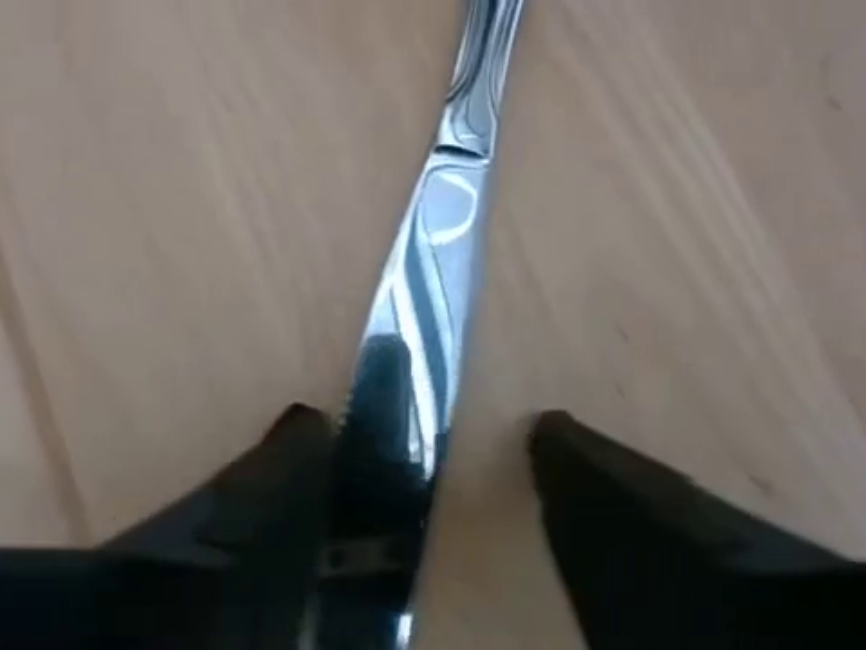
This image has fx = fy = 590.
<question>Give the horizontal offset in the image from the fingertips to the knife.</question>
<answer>Left: 0.7 centimetres</answer>
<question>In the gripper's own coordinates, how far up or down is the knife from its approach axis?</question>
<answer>Up: 1.8 centimetres</answer>
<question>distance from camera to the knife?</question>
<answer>Approx. 8.5 centimetres</answer>
